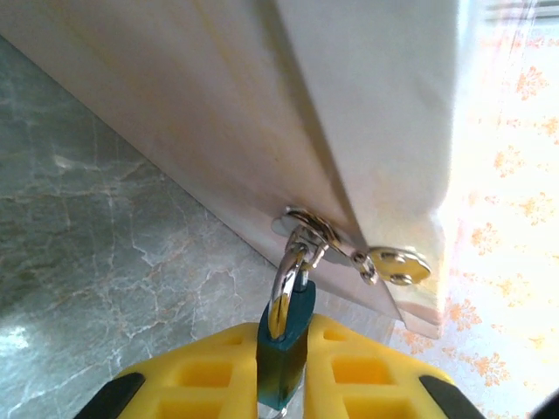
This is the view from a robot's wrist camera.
Compute the up-down displacement of the padlock seen at <288, 312> from the gripper's pointing axis in the gripper frame.
Answer: 0.013 metres up
Estimate how far the padlock seen at <288, 312> sits to the left or right of the gripper tips.
Answer: 0.002 metres right
How far away does the padlock seen at <288, 312> sit from the point where this was shot?
a. 0.059 metres
b. 0.084 metres
c. 0.041 metres
d. 0.119 metres
Answer: b.
